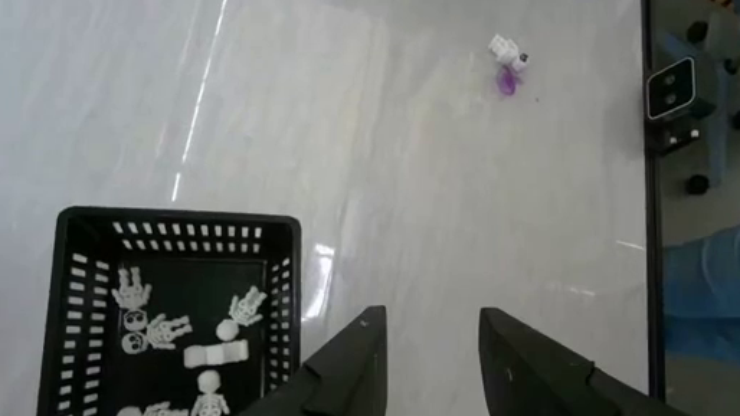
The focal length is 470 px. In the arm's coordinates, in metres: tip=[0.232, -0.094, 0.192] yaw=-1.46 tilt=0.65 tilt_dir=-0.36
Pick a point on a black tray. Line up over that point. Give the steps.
Black tray: pixel (72, 271)
Going straight down, the gripper lands at: (307, 343)
Error right in the picture ≈ -0.120 m
Error up in the picture ≈ 0.031 m
Picture right, in the arm's axes = (cos(yaw), sin(yaw)) = (cos(-1.46), sin(-1.46)) = (0.111, -0.994)
Picture up, in the arm's axes = (-sin(yaw), cos(yaw)) = (0.994, 0.111)
Move = error right * picture right + error up * picture up = -0.120 * (0.111, -0.994) + 0.031 * (0.994, 0.111) = (0.017, 0.123) m
Goal = tip + move = (0.232, -0.094) + (0.017, 0.123) = (0.249, 0.029) m
Distance to move = sqrt(0.017^2 + 0.123^2) = 0.124 m
Lined up to begin with (within 0.02 m)? 0.124 >= 0.02, so no
